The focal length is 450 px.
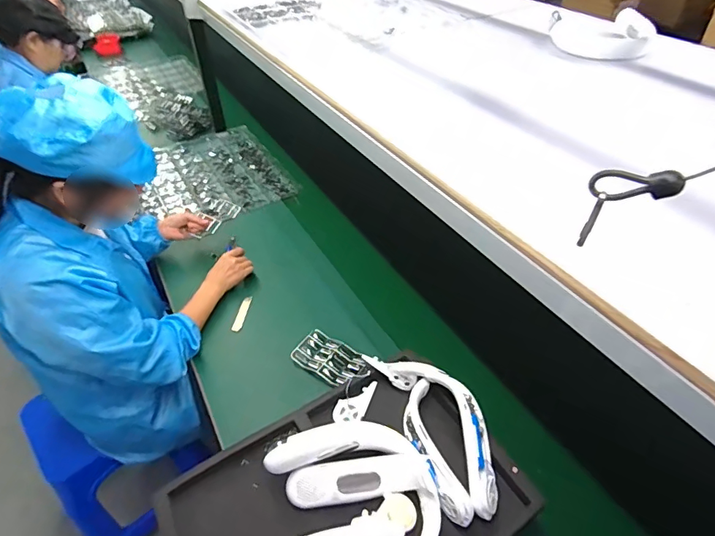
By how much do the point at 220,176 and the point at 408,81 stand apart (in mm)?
756

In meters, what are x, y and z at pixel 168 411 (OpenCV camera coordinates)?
(-0.442, 0.335, 1.054)

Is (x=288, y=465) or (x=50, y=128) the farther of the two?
(x=50, y=128)

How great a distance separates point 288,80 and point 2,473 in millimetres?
1519

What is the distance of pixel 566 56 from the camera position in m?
1.00

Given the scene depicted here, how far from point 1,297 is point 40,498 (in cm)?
104.2

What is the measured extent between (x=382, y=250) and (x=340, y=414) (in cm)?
75.8

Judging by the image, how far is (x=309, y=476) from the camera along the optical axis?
0.61 meters

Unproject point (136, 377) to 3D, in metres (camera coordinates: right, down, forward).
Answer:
(-0.422, 0.208, 0.857)

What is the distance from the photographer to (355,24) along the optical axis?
115.6 centimetres

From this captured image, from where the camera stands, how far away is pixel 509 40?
1062 mm

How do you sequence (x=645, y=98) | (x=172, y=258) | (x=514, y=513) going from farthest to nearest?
(x=172, y=258) > (x=645, y=98) > (x=514, y=513)

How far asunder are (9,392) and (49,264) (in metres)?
1.15

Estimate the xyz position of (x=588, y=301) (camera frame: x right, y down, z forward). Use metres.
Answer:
(0.240, 0.034, 0.465)

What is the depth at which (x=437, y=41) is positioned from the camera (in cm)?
106.0

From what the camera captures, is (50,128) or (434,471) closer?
(434,471)

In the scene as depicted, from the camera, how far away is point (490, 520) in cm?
58.3

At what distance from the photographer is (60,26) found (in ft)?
4.97

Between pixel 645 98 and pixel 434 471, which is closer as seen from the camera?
pixel 434 471

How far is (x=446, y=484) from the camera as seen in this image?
0.59 meters

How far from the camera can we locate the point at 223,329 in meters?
1.01

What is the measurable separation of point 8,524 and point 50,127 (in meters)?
1.36

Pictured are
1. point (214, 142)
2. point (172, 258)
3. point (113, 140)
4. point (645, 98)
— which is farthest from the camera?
point (214, 142)
